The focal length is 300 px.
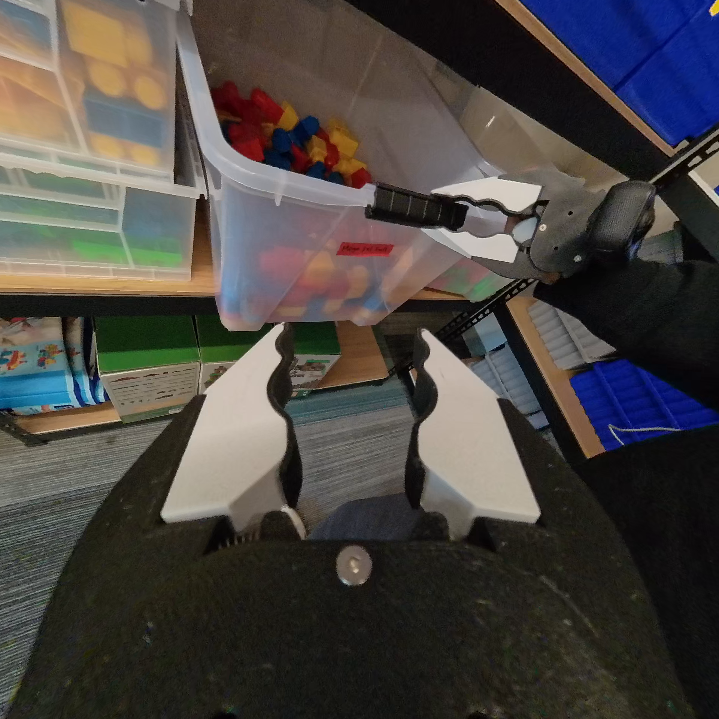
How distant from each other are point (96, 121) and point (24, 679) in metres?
0.438

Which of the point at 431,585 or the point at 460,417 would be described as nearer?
the point at 431,585

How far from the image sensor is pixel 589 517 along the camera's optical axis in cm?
6.1

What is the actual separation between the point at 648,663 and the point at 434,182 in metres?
0.615

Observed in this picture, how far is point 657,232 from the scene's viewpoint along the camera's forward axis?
2.774 feet

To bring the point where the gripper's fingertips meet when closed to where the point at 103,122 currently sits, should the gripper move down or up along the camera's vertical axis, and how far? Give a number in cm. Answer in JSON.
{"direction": "up", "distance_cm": 22.4}

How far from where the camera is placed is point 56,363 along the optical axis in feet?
2.384

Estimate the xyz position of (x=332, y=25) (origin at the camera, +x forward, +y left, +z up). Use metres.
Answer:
(0.564, 0.050, 0.625)

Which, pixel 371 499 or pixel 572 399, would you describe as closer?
pixel 371 499

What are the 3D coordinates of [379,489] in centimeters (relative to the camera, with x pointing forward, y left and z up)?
(124.5, -8.3, -53.6)

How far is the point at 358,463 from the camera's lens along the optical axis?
4.128 ft

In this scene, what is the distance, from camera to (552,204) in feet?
0.903

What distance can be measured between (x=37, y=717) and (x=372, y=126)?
2.688 ft

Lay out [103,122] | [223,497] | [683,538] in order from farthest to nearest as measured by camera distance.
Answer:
[103,122] → [683,538] → [223,497]

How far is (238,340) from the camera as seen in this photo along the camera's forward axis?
78.6 centimetres

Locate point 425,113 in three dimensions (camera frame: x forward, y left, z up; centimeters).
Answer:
(54.9, -12.0, 44.8)

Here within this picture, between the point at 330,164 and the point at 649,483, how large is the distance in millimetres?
739

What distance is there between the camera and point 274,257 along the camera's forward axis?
0.352m

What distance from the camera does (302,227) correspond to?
31.8cm

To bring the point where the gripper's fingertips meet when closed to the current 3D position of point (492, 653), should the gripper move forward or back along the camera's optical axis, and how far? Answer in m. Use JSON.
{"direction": "back", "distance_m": 0.112}

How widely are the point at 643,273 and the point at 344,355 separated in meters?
1.108

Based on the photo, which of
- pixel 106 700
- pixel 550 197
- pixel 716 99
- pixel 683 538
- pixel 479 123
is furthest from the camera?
pixel 479 123

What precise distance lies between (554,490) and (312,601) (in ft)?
0.177

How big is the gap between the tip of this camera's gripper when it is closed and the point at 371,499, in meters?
0.481

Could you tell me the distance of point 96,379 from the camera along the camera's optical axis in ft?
2.589

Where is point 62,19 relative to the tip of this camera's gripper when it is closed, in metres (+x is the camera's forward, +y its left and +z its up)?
(0.085, 0.234, 0.254)

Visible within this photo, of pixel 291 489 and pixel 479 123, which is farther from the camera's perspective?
pixel 479 123
